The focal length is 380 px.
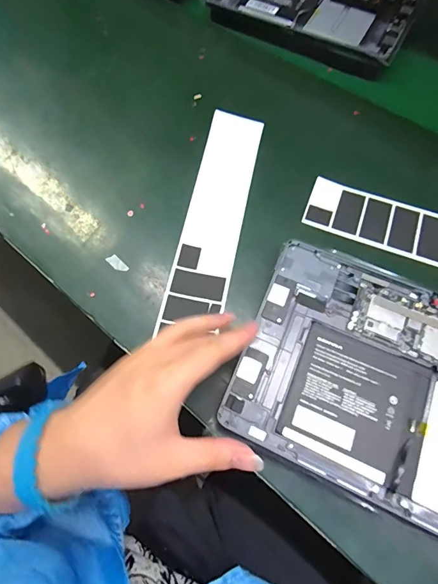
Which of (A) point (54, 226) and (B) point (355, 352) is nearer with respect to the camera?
(B) point (355, 352)

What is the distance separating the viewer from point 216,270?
1.187 feet

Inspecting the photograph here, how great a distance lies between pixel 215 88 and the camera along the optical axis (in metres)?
0.437

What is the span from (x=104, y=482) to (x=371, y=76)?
507 millimetres

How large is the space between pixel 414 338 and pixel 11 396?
328 millimetres

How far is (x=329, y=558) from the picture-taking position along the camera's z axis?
1.645ft

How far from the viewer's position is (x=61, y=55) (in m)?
0.459

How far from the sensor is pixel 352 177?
39.4 cm

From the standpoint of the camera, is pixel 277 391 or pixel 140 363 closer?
pixel 140 363

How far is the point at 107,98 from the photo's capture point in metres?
0.433

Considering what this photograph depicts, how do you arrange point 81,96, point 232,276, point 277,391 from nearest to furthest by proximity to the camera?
1. point 277,391
2. point 232,276
3. point 81,96

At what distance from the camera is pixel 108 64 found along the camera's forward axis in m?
0.451

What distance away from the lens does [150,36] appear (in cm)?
47.1

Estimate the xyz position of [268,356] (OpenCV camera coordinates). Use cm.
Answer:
(3.9, 5.0, 31.4)

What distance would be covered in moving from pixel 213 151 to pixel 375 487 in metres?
0.330

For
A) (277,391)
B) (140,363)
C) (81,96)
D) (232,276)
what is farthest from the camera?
(81,96)

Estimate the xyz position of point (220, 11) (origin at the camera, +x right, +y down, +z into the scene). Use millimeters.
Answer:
(3, -391, 482)

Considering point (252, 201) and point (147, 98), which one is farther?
point (147, 98)

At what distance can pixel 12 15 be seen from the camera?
52.8 centimetres

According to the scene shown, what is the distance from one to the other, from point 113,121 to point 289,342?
321mm

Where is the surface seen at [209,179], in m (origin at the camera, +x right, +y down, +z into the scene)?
(-0.011, -0.121, 0.391)

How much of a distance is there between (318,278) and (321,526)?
184mm

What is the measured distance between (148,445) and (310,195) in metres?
0.278
